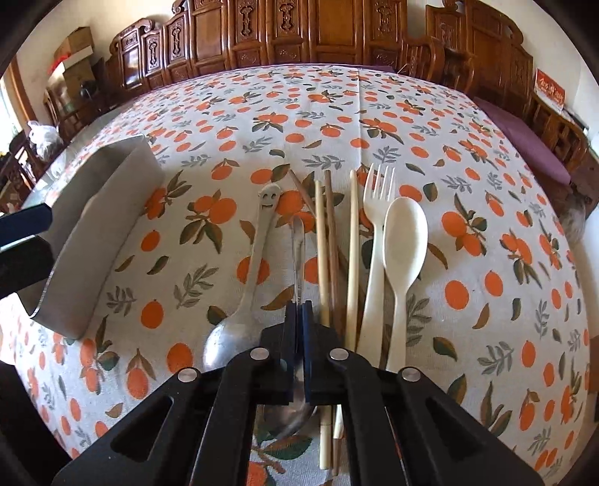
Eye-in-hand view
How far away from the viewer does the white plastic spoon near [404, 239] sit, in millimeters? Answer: ~138 millimetres
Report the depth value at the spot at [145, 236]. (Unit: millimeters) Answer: ~170 millimetres
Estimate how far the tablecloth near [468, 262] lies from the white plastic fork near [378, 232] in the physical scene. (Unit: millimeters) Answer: ~76 millimetres
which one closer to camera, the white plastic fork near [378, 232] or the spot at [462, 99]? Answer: the white plastic fork near [378, 232]
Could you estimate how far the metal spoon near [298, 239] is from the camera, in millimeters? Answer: ~156 millimetres
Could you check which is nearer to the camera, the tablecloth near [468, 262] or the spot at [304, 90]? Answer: the tablecloth near [468, 262]
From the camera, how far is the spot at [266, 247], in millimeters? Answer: ~155 millimetres
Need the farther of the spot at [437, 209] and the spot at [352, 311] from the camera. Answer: the spot at [437, 209]
